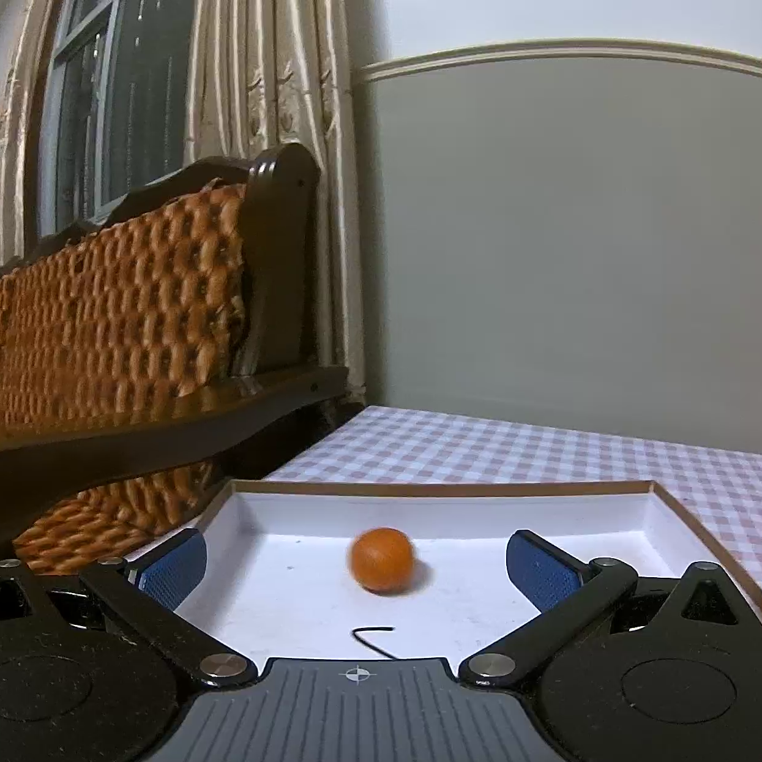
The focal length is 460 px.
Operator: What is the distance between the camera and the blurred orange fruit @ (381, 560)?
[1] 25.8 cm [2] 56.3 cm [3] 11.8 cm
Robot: 1
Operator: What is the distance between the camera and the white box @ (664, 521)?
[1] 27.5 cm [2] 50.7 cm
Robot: 1
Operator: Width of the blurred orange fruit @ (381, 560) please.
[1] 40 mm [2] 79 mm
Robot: 1
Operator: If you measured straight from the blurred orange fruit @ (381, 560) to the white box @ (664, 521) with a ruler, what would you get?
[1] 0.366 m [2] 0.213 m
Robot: 2
